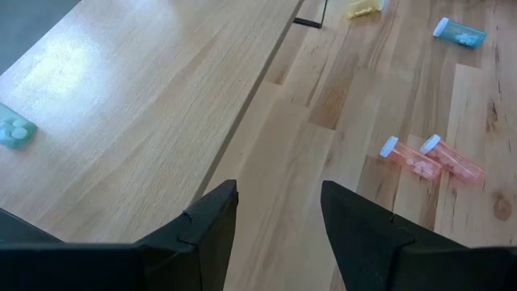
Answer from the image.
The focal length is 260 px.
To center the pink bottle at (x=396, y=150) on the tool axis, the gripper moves 6.1 inches to the right and 2.2 inches down.
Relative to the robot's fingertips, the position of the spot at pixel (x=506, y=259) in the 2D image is lower.
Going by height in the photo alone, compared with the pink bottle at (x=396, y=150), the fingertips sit lower.
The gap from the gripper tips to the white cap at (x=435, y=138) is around 10.6 inches.
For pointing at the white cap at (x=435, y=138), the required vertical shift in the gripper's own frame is down.
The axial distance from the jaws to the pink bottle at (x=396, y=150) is 7.9 inches.
